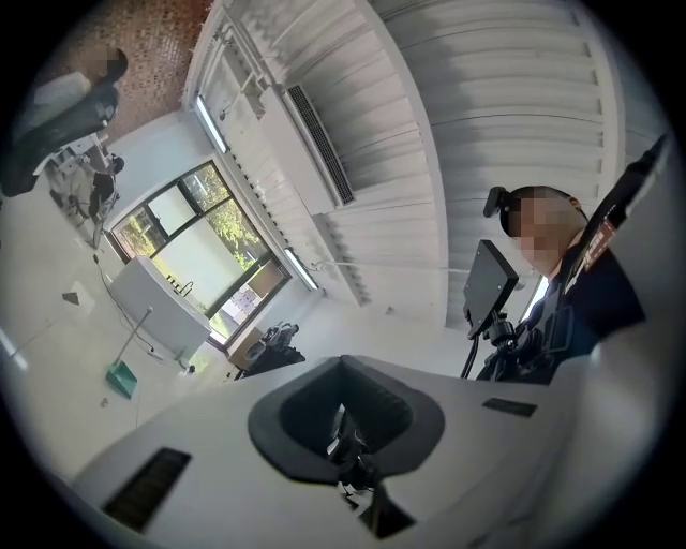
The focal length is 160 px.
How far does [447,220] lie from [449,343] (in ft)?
12.598

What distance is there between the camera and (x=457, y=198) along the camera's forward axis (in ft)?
7.266

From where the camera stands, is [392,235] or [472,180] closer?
[472,180]

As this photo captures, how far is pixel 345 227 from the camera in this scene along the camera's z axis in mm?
4149

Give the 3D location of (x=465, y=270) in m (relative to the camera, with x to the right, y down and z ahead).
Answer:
(2.475, -0.039, 2.924)

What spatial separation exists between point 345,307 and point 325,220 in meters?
3.931

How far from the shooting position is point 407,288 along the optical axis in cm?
455.7

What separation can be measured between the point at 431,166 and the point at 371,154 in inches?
42.46

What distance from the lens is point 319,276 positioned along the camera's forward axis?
22.994 feet

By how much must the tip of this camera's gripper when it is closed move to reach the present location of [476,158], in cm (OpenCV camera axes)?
(182.8, -167.1, 152.3)

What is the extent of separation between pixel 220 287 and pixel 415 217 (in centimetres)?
673.9

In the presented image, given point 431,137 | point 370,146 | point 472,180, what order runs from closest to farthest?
point 431,137, point 472,180, point 370,146

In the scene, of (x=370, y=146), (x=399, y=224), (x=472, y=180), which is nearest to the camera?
(x=472, y=180)

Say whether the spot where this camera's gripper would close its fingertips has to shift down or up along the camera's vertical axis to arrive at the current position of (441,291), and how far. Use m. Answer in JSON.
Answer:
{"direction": "down", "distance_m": 0.388}

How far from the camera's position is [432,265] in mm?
3448

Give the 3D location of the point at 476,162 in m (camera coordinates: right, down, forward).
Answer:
(1.856, -1.573, 1.674)

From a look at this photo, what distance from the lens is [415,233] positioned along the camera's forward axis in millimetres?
3130

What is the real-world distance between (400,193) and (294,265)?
551.9 centimetres

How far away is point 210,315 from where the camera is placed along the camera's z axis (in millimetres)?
4881

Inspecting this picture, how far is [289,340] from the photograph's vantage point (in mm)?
5137

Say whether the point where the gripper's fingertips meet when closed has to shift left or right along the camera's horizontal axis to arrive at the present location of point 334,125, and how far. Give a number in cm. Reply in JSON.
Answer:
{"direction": "left", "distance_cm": 20.8}

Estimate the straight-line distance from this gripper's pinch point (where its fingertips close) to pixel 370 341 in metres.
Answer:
5.749

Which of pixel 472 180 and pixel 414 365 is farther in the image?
pixel 414 365

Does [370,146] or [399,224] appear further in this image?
[399,224]

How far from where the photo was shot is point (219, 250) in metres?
5.140

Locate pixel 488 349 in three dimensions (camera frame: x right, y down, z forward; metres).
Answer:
(4.185, 2.256, 3.616)

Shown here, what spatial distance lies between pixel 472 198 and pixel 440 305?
2758 millimetres
